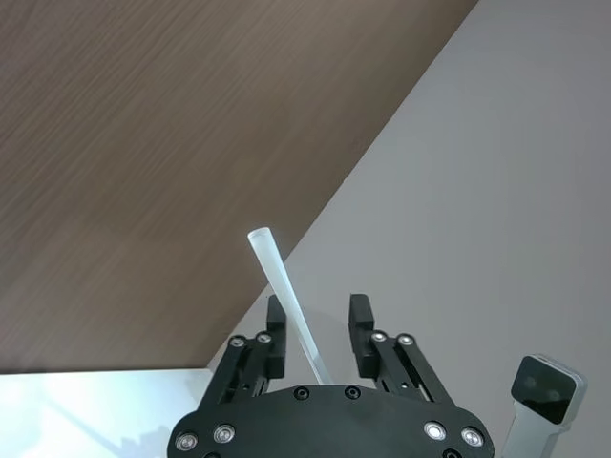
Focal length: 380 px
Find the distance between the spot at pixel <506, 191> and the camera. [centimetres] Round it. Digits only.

59

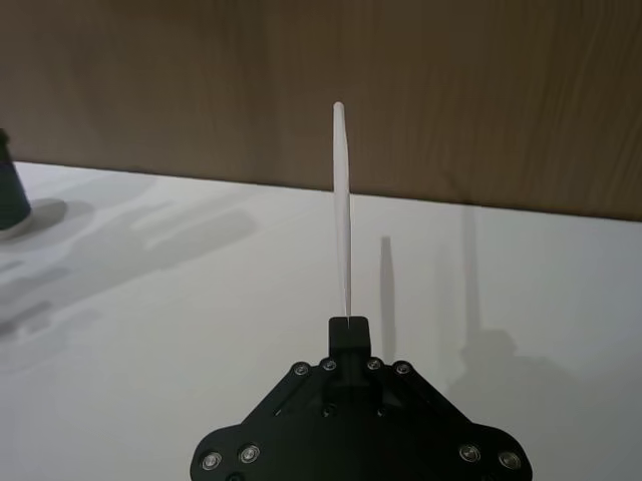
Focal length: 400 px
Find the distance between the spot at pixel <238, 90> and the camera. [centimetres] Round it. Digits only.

39

